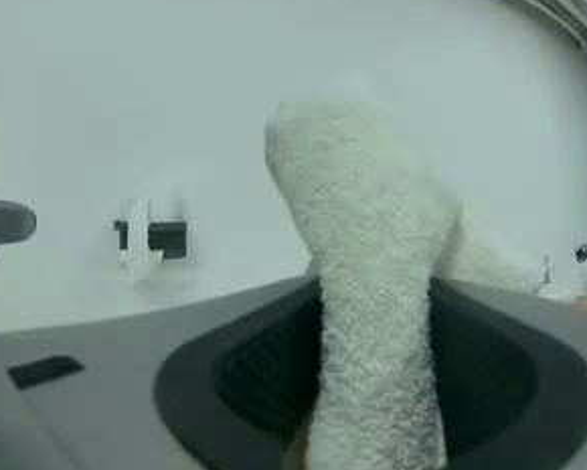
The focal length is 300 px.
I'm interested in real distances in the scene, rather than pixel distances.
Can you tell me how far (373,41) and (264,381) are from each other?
4.499 feet

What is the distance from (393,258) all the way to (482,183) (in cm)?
158.2

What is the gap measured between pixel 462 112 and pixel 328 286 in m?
1.579

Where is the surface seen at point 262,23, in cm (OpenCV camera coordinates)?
(-15.3, -74.1, 94.2)

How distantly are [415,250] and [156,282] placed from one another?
0.927 metres

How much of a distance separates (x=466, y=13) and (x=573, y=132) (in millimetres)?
1552

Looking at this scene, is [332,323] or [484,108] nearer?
[332,323]

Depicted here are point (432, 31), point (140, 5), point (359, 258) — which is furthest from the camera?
point (432, 31)

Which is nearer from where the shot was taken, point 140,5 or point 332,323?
point 332,323

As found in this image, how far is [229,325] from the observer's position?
0.081 metres

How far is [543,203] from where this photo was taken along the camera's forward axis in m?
1.579

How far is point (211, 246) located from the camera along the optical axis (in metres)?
0.954

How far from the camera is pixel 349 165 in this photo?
0.102 metres

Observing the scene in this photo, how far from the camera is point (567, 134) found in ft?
5.719

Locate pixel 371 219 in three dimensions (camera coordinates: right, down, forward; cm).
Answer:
(2.5, -0.4, 9.8)

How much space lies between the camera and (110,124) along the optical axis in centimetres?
82.9

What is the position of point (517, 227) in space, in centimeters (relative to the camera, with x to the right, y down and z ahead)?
(123.7, 3.9, 146.4)

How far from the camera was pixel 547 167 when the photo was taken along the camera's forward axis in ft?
5.274

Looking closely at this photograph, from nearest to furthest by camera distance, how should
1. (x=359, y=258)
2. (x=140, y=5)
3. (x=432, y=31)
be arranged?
(x=359, y=258), (x=140, y=5), (x=432, y=31)

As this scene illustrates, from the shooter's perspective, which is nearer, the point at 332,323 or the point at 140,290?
the point at 332,323

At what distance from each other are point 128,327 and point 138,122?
94.5 cm

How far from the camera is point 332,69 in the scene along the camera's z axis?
41.22 inches

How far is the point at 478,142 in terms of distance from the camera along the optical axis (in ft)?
4.408
